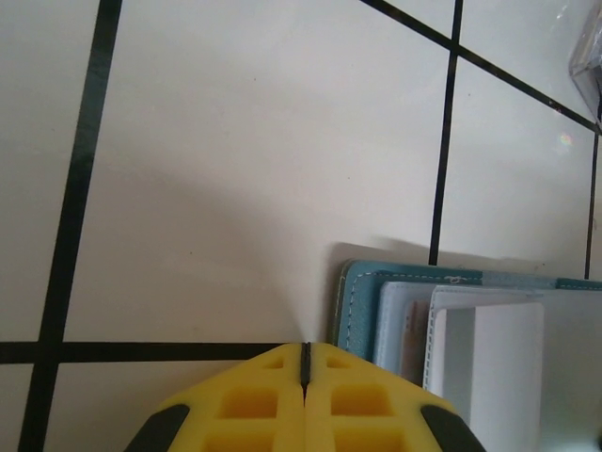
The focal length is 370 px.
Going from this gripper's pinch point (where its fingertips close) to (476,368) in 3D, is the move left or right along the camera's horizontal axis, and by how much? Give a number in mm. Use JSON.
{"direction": "right", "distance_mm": 51}

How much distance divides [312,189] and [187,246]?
3.5 centimetres

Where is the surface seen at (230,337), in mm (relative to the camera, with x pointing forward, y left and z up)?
(87, 16, -26)

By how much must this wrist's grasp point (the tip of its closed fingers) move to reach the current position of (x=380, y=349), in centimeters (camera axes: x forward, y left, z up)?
(0.5, -2.0, 0.2)

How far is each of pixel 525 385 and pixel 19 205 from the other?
150 millimetres

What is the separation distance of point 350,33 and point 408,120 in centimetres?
3.1

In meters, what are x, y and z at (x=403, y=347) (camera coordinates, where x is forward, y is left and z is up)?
(0.102, -0.029, -0.033)

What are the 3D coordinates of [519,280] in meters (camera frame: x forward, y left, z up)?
(0.138, -0.082, -0.019)

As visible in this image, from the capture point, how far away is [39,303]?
6.9 centimetres

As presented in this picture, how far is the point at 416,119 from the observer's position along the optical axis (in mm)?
116

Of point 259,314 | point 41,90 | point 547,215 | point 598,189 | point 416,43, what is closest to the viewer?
point 41,90

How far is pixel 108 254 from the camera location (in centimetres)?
7.5

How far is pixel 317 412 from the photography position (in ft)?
0.20

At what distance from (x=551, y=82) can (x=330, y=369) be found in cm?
15.3

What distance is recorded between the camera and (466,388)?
106mm

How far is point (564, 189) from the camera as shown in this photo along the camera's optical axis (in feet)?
0.52

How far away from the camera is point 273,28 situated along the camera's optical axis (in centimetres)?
9.2

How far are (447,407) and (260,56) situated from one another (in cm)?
8.5

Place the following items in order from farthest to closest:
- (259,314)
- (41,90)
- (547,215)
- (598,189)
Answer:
(598,189) > (547,215) > (259,314) > (41,90)

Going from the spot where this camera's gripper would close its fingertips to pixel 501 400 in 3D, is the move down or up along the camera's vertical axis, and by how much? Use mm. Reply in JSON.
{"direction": "down", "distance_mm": 20}

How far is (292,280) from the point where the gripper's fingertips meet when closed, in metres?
0.02

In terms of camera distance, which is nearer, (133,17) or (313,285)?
(133,17)

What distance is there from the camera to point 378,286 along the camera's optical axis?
101mm

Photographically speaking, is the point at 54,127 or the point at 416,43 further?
the point at 416,43

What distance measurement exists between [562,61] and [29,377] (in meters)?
0.21

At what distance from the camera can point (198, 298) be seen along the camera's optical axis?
0.274ft

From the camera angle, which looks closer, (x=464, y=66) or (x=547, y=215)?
(x=464, y=66)
